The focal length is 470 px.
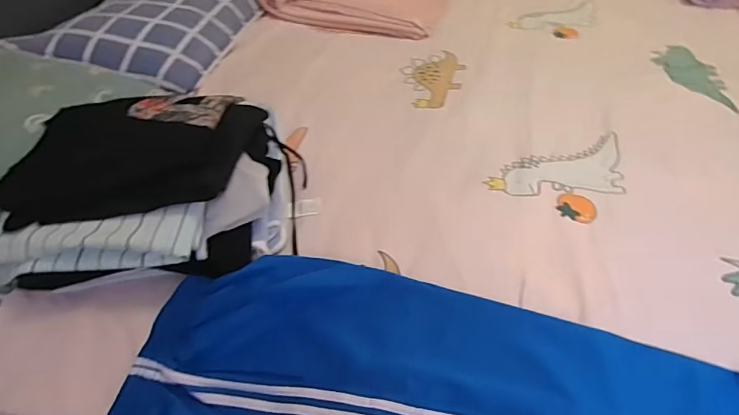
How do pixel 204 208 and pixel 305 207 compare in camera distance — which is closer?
pixel 204 208

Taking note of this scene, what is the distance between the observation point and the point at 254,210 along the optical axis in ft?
2.243

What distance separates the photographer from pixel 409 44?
3.786ft

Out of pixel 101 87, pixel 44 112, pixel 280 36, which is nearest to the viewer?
pixel 44 112

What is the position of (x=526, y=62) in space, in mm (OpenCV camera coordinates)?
(355, -327, 1038)

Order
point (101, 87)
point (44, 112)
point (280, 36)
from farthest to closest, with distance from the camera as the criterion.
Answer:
point (280, 36) > point (101, 87) > point (44, 112)

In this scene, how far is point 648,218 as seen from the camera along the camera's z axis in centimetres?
69.1

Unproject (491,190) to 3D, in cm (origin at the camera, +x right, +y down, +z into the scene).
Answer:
(19.9, -2.8, 75.5)

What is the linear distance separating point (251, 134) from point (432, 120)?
0.346 m

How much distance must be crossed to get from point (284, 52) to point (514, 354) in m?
0.898

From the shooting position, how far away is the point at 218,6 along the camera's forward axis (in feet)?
3.815

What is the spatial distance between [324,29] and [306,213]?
0.667 metres

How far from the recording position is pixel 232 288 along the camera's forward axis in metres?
0.628

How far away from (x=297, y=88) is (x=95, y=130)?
41.1 cm

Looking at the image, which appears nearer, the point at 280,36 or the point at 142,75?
the point at 142,75

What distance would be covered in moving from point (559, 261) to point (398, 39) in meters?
0.756

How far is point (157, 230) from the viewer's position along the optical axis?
0.637 meters

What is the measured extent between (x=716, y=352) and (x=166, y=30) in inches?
45.65

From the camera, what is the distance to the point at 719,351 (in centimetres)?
54.9

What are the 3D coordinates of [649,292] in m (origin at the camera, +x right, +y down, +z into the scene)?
(0.377, 0.115, 0.611)

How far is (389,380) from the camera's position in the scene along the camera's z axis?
0.545 m

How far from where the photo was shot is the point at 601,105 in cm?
92.1

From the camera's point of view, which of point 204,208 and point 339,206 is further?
point 339,206
